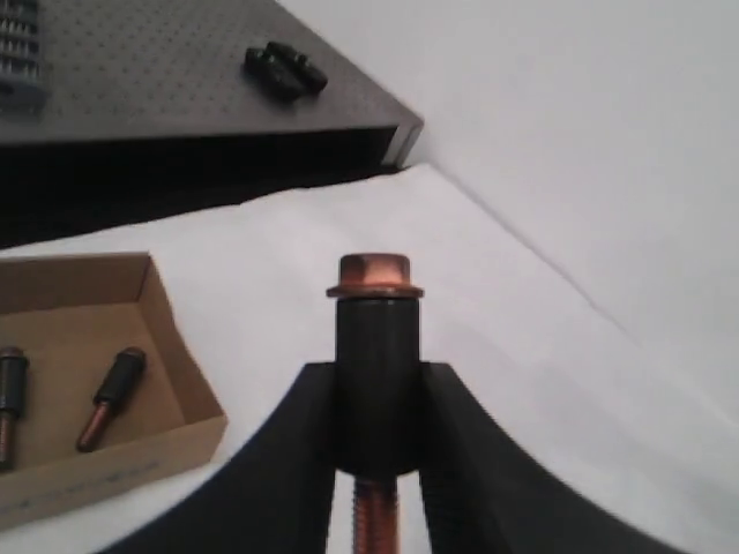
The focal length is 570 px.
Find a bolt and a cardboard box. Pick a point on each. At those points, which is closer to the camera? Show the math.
Bolt: at (117, 389), depth ~ 35.1 cm
Cardboard box: at (73, 311), depth ~ 40.2 cm
Comparison: 35.1 < 40.2
Closer: bolt
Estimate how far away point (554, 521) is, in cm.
6.4
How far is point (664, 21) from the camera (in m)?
0.617
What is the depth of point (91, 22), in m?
0.620
